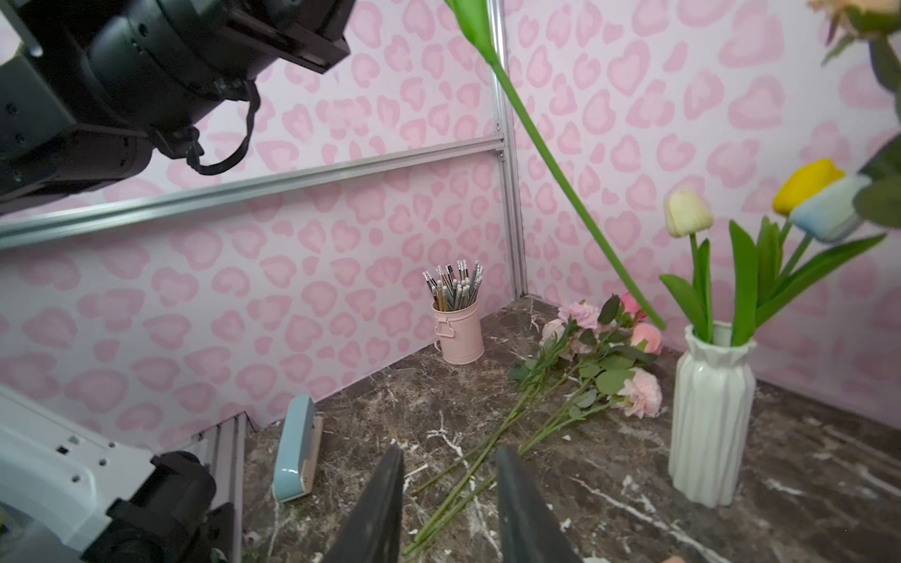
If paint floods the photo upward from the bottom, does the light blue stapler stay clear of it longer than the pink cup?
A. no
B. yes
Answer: A
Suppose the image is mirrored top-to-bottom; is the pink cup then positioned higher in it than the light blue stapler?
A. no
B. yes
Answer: A
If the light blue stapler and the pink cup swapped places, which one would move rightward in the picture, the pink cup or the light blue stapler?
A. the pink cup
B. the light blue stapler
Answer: B
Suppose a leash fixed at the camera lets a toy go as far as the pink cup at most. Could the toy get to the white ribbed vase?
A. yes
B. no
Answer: A
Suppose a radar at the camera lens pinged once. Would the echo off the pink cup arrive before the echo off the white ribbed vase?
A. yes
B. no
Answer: B
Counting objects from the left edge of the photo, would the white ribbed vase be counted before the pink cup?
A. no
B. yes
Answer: A
